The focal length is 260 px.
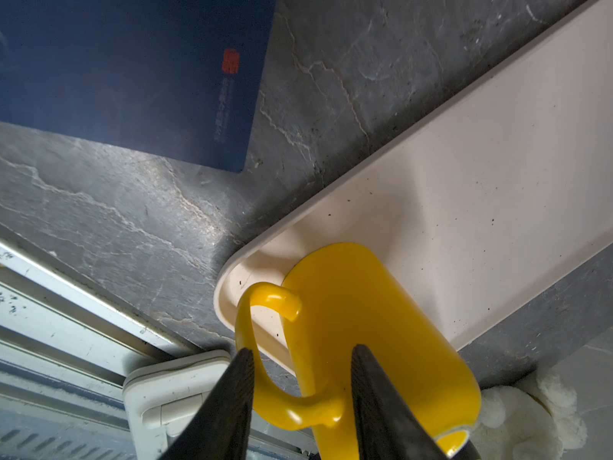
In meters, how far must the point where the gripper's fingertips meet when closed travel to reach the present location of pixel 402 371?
0.044

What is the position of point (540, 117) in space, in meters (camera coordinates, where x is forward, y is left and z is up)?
(0.178, -0.163, 0.074)

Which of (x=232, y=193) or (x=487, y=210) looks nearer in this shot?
(x=232, y=193)

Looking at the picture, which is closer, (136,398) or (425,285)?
(136,398)

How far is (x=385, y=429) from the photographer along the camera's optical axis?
2.72 inches

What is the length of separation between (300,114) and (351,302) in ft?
0.304

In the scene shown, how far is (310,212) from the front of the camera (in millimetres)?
150

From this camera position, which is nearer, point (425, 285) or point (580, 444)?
point (425, 285)

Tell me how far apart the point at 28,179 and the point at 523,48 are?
0.823 feet

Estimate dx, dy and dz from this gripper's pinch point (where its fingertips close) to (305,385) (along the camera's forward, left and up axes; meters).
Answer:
(0.034, -0.001, -0.025)

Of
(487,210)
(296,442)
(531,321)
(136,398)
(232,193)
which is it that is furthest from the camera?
(531,321)

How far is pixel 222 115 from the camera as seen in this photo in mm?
98

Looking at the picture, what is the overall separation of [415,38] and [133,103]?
0.130 m

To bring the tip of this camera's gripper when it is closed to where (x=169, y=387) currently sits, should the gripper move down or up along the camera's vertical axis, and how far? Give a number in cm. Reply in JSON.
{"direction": "down", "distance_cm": 4.7}

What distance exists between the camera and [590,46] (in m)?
0.163

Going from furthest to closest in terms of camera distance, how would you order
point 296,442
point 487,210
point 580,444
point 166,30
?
point 580,444
point 296,442
point 487,210
point 166,30

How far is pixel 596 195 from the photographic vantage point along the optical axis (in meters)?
0.258

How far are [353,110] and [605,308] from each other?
644 mm

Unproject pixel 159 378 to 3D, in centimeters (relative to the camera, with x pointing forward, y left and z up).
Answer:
(16.2, 9.1, -8.6)

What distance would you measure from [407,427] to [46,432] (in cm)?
22.8

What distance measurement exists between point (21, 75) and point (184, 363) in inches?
6.22

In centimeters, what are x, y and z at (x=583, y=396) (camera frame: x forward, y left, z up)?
(55.1, -56.8, -32.1)

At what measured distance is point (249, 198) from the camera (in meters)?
0.136

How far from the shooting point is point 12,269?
0.116m

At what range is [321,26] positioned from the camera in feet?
0.357

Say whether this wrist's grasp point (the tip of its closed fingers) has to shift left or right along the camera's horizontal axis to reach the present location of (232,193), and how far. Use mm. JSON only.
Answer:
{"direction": "left", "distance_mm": 37}

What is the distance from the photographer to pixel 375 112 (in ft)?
0.446
